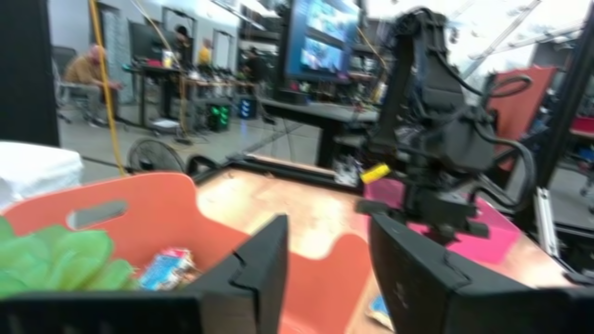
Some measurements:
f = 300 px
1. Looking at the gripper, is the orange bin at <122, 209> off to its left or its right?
left
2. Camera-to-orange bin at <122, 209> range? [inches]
~13.6 inches
